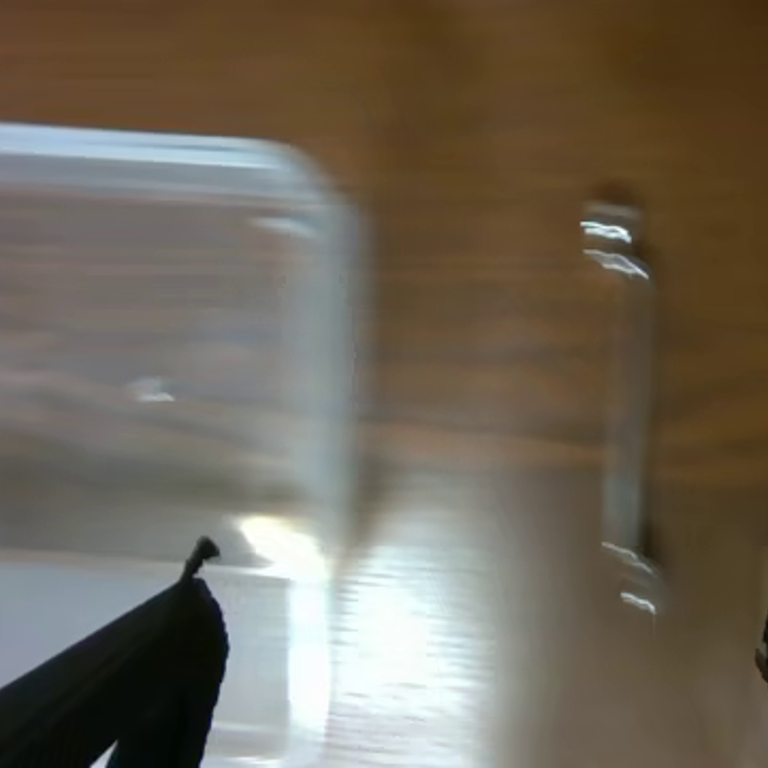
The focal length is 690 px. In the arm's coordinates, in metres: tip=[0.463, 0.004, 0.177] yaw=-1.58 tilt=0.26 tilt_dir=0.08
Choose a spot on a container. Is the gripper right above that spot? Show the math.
Container: at (84, 284)
Where the gripper would land: (502, 389)
Offset right in the image: about -0.169 m
Offset up in the image: about 0.041 m
Image right, in the arm's axes = (cos(yaw), sin(yaw)) = (cos(-1.58), sin(-1.58)) = (-0.009, -1.000)
Image up, in the arm's axes = (-sin(yaw), cos(yaw)) = (1.000, -0.009)
Move = offset right * image right + offset up * image up = -0.169 * (-0.009, -1.000) + 0.041 * (1.000, -0.009) = (0.043, 0.169) m
Goal = tip + move = (0.463, 0.004) + (0.043, 0.169) = (0.506, 0.173) m
Distance to move = sqrt(0.043^2 + 0.169^2) = 0.174 m
Lined up (within 0.02 m)? 0.174 >= 0.02, so no
